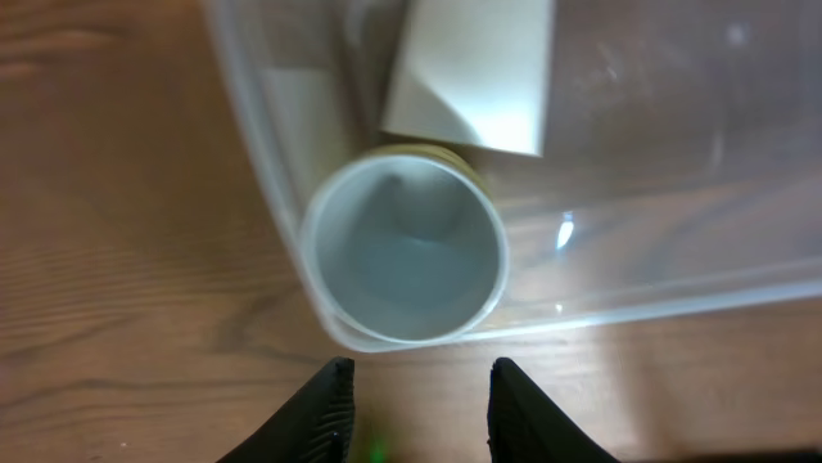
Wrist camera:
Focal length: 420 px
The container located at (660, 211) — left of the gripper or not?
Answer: no
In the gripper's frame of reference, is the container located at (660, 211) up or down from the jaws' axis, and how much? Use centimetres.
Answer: The gripper should go 2.4 centimetres down.
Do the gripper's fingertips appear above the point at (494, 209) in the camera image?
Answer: No.
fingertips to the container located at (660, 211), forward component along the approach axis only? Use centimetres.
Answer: About 15.9 centimetres along the axis.
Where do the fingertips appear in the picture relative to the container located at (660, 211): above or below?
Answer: The fingertips appear below the container located at (660, 211) in the picture.
